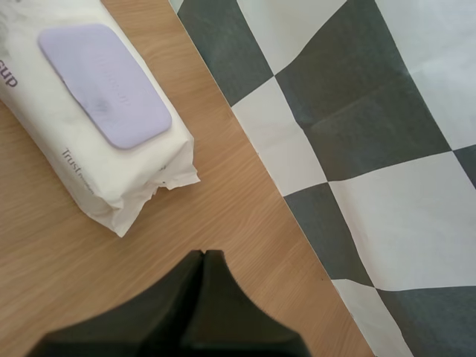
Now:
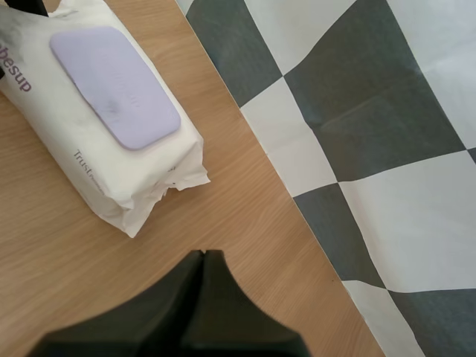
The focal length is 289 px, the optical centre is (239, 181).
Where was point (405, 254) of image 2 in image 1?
[393, 253]
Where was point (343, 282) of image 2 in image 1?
[332, 281]
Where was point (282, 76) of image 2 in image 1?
[274, 75]
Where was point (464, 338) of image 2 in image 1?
[448, 334]
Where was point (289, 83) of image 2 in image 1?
[280, 83]
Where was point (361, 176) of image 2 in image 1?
[350, 176]
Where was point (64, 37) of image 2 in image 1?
[51, 33]
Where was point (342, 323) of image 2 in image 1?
[331, 321]
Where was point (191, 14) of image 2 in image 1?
[182, 12]
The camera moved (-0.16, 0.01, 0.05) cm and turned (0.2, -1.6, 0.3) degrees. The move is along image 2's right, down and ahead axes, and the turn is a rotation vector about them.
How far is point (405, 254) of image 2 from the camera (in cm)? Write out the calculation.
In image 1: (393, 253)
Lens distortion: small
Without the rotation = (393, 253) rotated by (-0.2, 1.6, -0.3) degrees = (404, 254)
Parallax in x = 404 - 405 = -1 px, too small to triangulate
Estimated depth ≈ 33.5 cm
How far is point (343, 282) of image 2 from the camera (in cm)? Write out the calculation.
In image 1: (332, 281)
Lens distortion: small
Without the rotation = (332, 281) rotated by (-0.2, 1.6, -0.3) degrees = (342, 283)
Parallax in x = 342 - 343 = -1 px, too small to triangulate
Estimated depth ≈ 44.8 cm
